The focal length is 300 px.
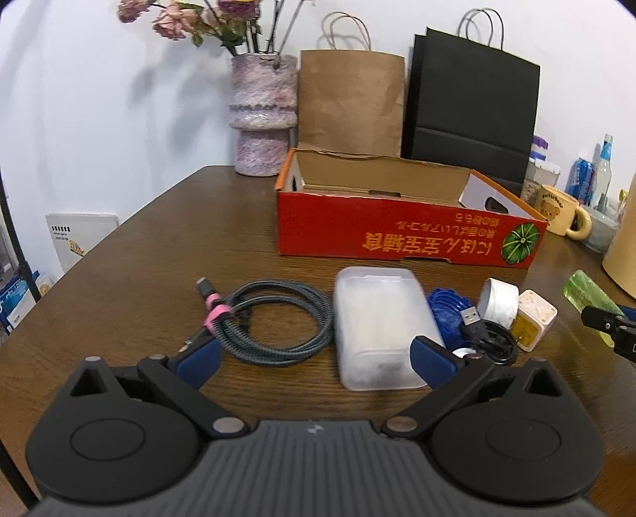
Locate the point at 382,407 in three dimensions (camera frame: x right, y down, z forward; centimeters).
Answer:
(4.0, 8.6, 16.3)

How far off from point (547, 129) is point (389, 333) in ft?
2.367

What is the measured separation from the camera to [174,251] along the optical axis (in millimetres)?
302

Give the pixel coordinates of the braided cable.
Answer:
[274,322]

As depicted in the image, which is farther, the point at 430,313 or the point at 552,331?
the point at 552,331

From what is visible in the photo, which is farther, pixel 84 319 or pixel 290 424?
pixel 84 319

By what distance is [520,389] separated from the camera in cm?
6.6

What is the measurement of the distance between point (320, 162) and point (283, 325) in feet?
1.065

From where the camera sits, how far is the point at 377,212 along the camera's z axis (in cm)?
27.3

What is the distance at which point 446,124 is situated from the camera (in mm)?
453

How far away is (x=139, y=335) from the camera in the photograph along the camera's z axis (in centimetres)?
19.6

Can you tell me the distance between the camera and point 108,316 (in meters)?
0.208

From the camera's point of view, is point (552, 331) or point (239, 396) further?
point (552, 331)

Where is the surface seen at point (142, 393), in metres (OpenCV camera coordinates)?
(-0.058, 0.043, 0.080)

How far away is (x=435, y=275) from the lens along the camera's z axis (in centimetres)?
29.0

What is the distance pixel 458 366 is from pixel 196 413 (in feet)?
0.290

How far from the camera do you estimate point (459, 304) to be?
0.217 meters

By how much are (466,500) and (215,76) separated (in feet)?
2.372
